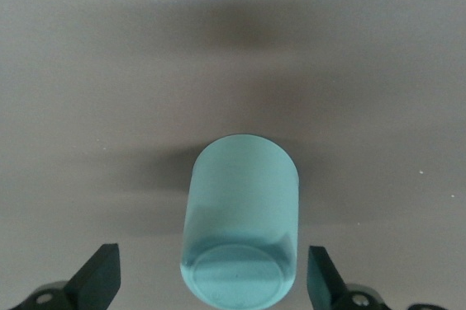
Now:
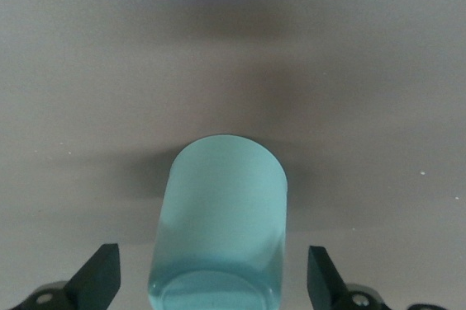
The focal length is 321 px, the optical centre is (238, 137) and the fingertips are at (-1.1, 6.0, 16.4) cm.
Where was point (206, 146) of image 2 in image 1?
[226, 145]
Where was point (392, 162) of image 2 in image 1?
[394, 162]
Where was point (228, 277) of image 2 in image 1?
[251, 251]
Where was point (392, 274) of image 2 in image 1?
[394, 269]
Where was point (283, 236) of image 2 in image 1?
[296, 224]
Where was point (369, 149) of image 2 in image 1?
[372, 149]
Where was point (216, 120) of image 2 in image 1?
[234, 122]
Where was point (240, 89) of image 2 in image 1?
[256, 94]
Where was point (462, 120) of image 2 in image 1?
[456, 124]
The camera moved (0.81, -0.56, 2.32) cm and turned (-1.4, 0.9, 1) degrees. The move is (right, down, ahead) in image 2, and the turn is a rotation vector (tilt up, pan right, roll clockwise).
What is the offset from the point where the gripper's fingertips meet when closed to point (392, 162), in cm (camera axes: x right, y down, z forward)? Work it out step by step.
Match in image 1: (394, 162)
Lens distortion: small
With the camera's turn undone = (394, 162) rotated by (1.4, -0.9, -1) degrees = (388, 151)
Disparity in y = 151 − 162 = -11 px
Pixels from centre = 151 − 137 = 14 px
Depth = (focal length × move down − pixels from centre × move ahead) / disparity = (321 × (-0.56) − 14 × 2.32) / (-11) = (-179.76 − 32.48) / (-11) = -212.24 / (-11) = 19.3 cm
Right of the camera ≈ 9.4 cm
Down from the camera ≈ 1.6 cm
Offset = (right, down, depth) − fingertips = (9.4, 1.6, 19.3) − (-1.1, 6.0, 16.4) = (10.5, -4.4, 2.9) cm
Is that point where the fingertips would close? no
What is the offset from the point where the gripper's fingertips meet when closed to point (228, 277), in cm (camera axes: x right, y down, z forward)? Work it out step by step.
Match in image 1: (251, 251)
Lens distortion: small
With the camera's turn undone = (251, 251) rotated by (1.4, -0.9, -1) degrees = (248, 242)
Disparity in y = 242 − 277 = -35 px
Pixels from centre = 242 − 137 = 105 px
Depth = (focal length × move down − pixels from centre × move ahead) / disparity = (321 × (-0.56) − 105 × 2.32) / (-35) = (-179.76 − 243.6) / (-35) = -423.36 / (-35) = 12.1 cm
Right of the camera = (x − centre x) × depth / focal length = (228 − 238) × 12.1 / 321 = -0.4 cm
Down from the camera = (y − centre y) × depth / focal length = (277 − 137) × 12.1 / 321 = 5.3 cm
Offset = (right, down, depth) − fingertips = (-0.4, 5.3, 12.1) − (-1.1, 6.0, 16.4) = (0.7, -0.7, -4.3) cm
Is that point where the fingertips would close? maybe
